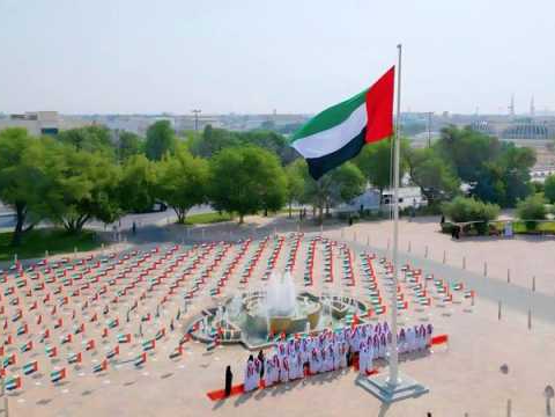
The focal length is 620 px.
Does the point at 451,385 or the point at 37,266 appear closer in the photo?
the point at 451,385

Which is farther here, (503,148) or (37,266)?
(503,148)

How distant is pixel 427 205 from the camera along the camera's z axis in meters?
62.0

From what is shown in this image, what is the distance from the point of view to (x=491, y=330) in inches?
1001

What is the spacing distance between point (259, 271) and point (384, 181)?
92.7ft

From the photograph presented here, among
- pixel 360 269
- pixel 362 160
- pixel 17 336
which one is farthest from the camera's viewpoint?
pixel 362 160

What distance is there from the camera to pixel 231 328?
83.7 feet

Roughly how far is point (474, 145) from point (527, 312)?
42.5 metres

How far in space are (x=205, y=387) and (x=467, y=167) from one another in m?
54.1

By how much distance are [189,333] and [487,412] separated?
12.5m

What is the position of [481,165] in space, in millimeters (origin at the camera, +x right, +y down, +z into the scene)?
(22134, -4704, 66042)

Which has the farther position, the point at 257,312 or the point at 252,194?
the point at 252,194

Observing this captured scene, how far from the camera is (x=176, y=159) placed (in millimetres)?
55662

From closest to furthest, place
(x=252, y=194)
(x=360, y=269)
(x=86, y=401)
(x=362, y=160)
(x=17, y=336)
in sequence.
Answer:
1. (x=86, y=401)
2. (x=17, y=336)
3. (x=360, y=269)
4. (x=252, y=194)
5. (x=362, y=160)

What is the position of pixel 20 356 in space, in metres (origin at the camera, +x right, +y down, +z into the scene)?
(-9.69, 5.56, 23.71)

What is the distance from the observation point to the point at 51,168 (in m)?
43.4

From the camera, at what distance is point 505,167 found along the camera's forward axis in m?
63.3

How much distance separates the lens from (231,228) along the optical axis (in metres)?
52.5

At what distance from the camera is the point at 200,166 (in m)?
54.5

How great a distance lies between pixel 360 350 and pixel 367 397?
2.35 m

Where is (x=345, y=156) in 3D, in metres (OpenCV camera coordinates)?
(2.17, -1.65, 19.72)

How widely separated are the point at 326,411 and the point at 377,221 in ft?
124

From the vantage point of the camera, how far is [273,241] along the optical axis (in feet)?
151
